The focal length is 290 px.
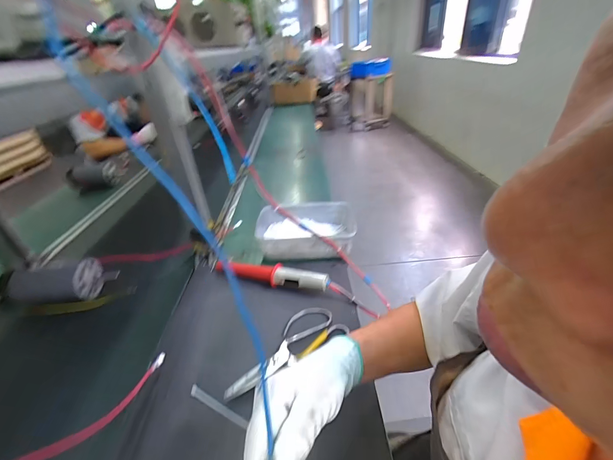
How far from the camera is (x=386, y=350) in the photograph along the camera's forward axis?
33.7 centimetres

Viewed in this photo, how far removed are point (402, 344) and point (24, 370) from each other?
0.72 meters

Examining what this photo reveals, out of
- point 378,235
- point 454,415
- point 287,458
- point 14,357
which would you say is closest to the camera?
point 287,458

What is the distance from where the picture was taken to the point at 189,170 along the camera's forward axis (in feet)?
1.95

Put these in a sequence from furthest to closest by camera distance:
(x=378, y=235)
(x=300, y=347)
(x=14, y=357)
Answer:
(x=378, y=235) > (x=14, y=357) > (x=300, y=347)

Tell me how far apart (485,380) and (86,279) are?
0.70 metres

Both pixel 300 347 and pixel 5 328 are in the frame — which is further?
pixel 5 328

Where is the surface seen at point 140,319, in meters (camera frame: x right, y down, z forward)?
(-0.355, 0.191, 0.621)

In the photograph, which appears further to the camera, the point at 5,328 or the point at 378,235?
the point at 378,235

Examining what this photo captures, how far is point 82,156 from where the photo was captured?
1.69 metres

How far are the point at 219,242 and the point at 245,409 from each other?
39.8 centimetres

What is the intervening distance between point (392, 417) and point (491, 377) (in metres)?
1.01

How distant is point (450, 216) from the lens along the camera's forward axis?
2.15 m

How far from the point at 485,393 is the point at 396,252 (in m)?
1.70

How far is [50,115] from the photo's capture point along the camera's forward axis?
1.52 m

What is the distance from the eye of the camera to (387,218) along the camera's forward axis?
6.749 ft

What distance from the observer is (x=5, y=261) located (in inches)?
25.37

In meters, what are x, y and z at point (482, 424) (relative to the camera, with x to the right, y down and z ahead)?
(0.130, 0.144, 0.214)

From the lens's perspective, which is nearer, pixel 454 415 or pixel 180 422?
pixel 454 415

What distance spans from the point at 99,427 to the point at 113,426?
0.02 metres

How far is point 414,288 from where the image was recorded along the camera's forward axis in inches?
61.30

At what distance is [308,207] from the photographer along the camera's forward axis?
745mm

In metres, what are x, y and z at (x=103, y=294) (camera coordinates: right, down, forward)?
(-0.429, 0.137, 0.614)
